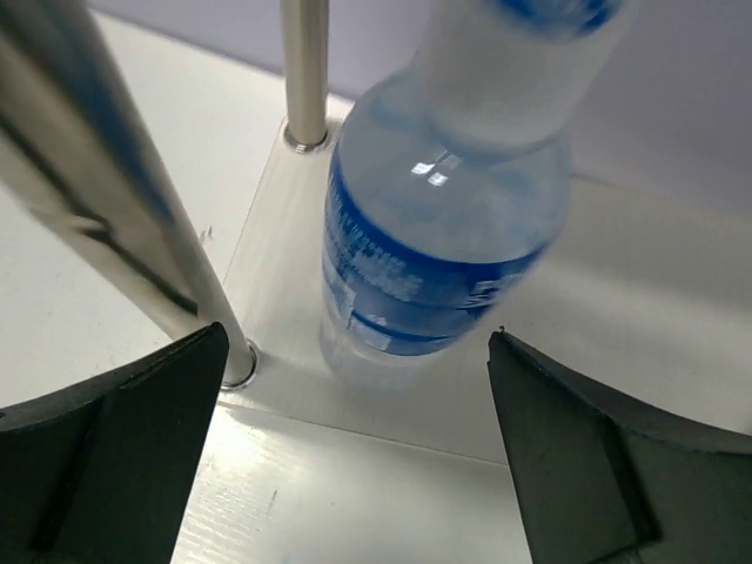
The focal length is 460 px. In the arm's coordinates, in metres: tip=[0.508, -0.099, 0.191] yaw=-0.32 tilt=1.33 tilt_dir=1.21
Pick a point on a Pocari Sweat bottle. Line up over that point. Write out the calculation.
Pocari Sweat bottle: at (448, 196)
Spot straight below the gripper: (355, 339)
Gap right in the image: about 0.012 m
Gap up in the image: about 0.011 m
Image right, in the arm's axes = (cos(yaw), sin(yaw)) = (cos(-0.32), sin(-0.32)) = (0.949, -0.315)
Image up, in the arm's axes = (-sin(yaw), cos(yaw)) = (0.315, 0.949)
Move = gap right * image right + gap up * image up = 0.012 * (0.949, -0.315) + 0.011 * (0.315, 0.949) = (0.015, 0.007) m
Target = tip + move = (0.508, -0.099) + (0.015, 0.007) = (0.523, -0.092) m
Length of the move = sqrt(0.015^2 + 0.007^2) = 0.017 m
Lined up already (within 0.02 m)? 0.017 < 0.02, so yes
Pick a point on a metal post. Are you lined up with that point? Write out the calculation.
Metal post: at (303, 17)
Spot straight below the gripper: (355, 339)
Gap right in the image: about -0.029 m
Gap up in the image: about 0.152 m
Image right, in the arm's axes = (cos(yaw), sin(yaw)) = (cos(-0.32), sin(-0.32)) = (0.949, -0.315)
Image up, in the arm's axes = (-sin(yaw), cos(yaw)) = (0.315, 0.949)
Move = gap right * image right + gap up * image up = -0.029 * (0.949, -0.315) + 0.152 * (0.315, 0.949) = (0.020, 0.153) m
Target = tip + move = (0.508, -0.099) + (0.020, 0.153) = (0.528, 0.054) m
Length of the move = sqrt(0.020^2 + 0.153^2) = 0.154 m
Lined up (within 0.02 m)? 0.154 >= 0.02, so no
